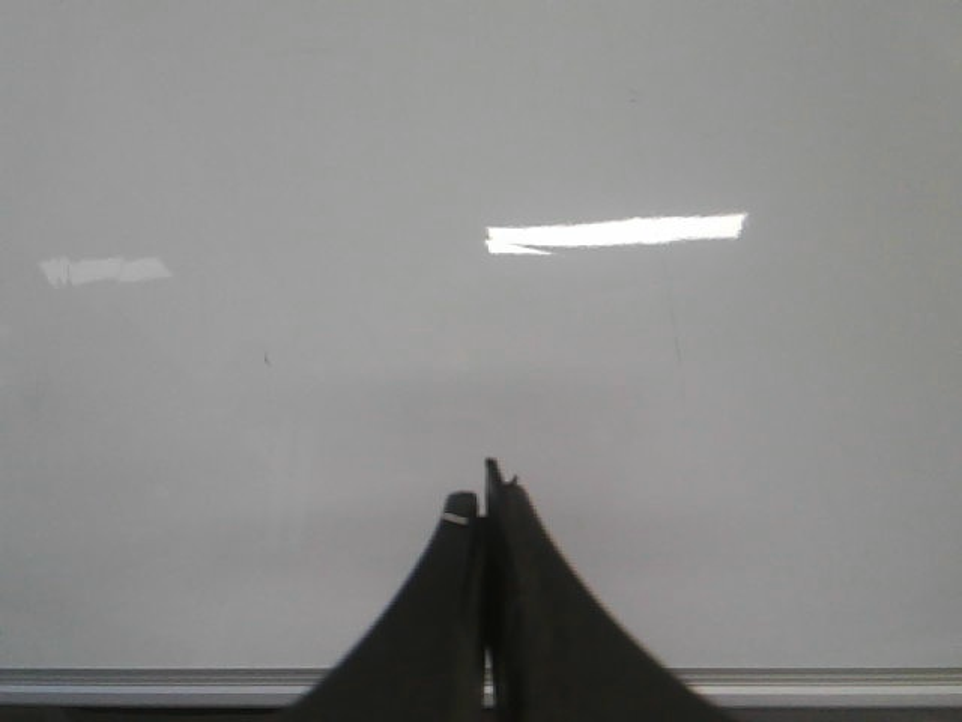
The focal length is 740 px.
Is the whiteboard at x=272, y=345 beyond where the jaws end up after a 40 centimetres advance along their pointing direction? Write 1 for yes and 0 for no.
0
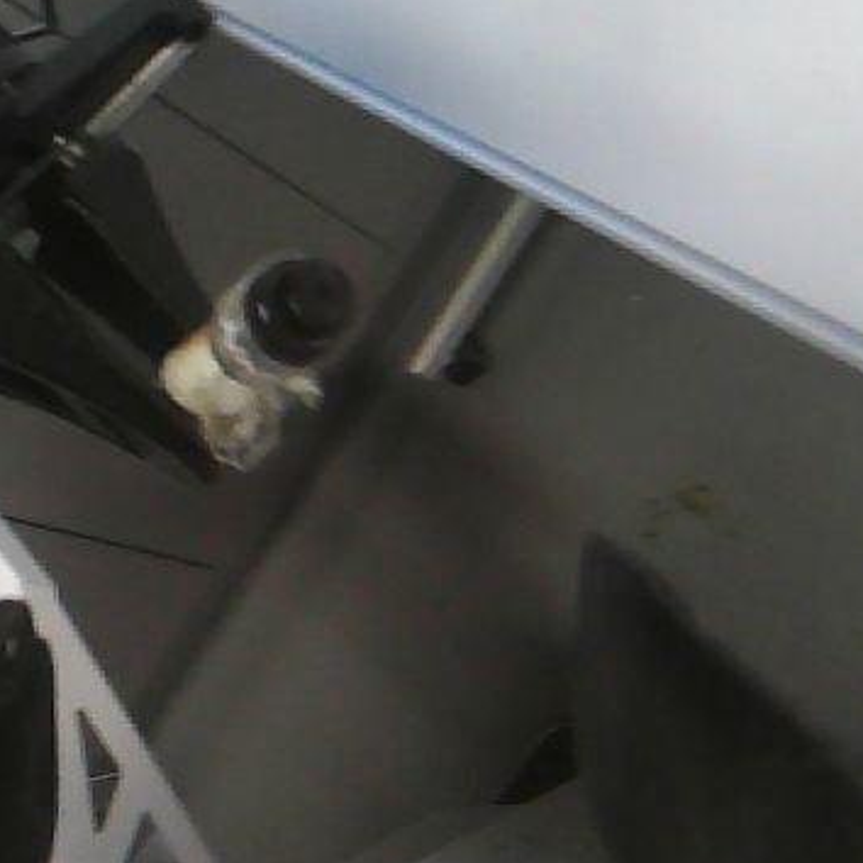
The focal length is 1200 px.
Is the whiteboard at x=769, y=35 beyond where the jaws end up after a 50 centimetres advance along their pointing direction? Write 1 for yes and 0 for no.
0
